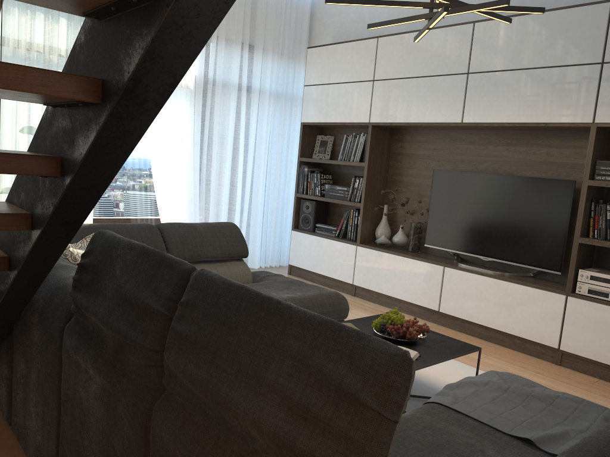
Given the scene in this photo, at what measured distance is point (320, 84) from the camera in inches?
217

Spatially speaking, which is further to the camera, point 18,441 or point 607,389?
point 607,389

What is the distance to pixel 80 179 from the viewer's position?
127 cm

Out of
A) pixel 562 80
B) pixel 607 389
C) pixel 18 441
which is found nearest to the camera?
pixel 18 441

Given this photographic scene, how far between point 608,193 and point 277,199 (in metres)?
3.42

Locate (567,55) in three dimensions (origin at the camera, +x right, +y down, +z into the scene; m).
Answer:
(1.81, -1.20, 3.64)

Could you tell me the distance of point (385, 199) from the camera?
529cm

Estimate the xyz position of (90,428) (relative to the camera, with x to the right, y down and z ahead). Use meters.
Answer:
(-0.62, 0.57, 1.52)

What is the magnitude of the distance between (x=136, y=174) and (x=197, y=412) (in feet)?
15.1

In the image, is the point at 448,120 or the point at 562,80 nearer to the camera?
the point at 562,80

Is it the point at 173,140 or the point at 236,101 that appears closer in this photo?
the point at 173,140

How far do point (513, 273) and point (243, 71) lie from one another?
133 inches

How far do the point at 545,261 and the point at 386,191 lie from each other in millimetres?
1752

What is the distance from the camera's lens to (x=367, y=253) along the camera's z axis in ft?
16.5

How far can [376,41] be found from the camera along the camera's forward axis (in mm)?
4915

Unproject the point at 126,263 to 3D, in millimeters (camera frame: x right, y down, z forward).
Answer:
(-497, 99, 1472)

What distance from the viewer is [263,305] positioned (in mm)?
1029

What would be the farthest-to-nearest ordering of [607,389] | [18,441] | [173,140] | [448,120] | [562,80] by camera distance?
1. [173,140]
2. [448,120]
3. [562,80]
4. [607,389]
5. [18,441]

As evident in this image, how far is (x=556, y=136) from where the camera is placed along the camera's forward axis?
4.03 m

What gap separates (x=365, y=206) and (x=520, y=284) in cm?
168

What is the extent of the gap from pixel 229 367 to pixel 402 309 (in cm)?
390

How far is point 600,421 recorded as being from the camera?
1.84 metres

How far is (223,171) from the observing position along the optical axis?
5.54 m
